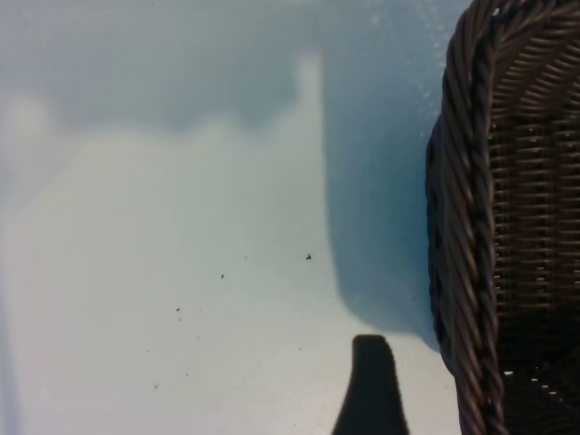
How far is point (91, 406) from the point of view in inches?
9.04

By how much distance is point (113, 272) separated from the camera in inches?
8.98

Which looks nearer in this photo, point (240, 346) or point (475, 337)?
point (475, 337)

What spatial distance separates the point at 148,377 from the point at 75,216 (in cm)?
8.3

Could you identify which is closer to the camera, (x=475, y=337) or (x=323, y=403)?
(x=475, y=337)

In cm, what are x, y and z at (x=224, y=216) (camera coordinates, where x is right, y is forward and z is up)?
(-3.2, 23.6, 0.0)

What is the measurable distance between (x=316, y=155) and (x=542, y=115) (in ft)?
0.39

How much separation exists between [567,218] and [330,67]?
0.15 m

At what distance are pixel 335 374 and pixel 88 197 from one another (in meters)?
0.15

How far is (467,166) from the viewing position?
16.8 centimetres

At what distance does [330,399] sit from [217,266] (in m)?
0.09

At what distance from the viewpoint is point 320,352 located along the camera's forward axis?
250 mm

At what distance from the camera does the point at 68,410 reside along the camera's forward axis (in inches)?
8.95

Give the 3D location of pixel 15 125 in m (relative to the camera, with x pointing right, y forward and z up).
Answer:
(-0.125, 0.222, 0.042)

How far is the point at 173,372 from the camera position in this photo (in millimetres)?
235

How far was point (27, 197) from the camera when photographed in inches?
8.71

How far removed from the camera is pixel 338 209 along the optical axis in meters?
0.25

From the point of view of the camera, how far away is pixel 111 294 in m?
0.23

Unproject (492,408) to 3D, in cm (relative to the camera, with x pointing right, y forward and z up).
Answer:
(7.7, 18.6, -7.3)

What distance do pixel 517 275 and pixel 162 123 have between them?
7.84 inches
